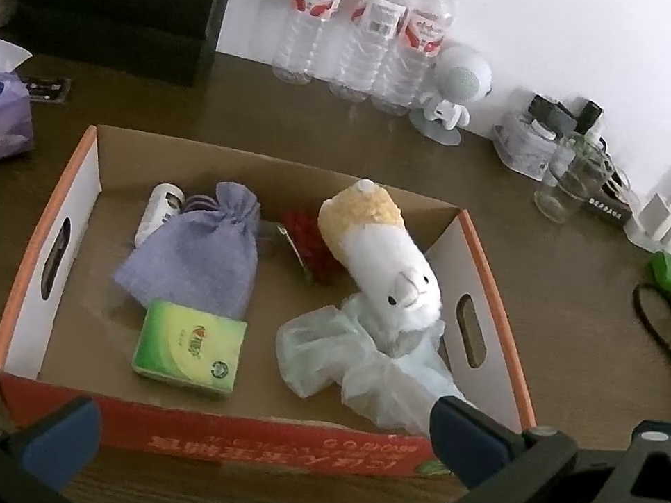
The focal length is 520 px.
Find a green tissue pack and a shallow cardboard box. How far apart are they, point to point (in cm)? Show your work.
Green tissue pack: at (192, 348), depth: about 32.7 cm
Shallow cardboard box: at (68, 333), depth: about 34.2 cm
Difference across the image: about 9.2 cm
Depth difference = 34.2 - 32.7 = 1.5 cm
Distance = sqrt(difference across the image^2 + depth difference^2) = sqrt(9.2^2 + 1.5^2) = 9.3 cm
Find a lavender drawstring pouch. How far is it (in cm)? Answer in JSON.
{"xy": [199, 260], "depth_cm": 37.6}
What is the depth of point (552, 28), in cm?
59.5
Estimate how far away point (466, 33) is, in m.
0.625
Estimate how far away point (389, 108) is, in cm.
68.8
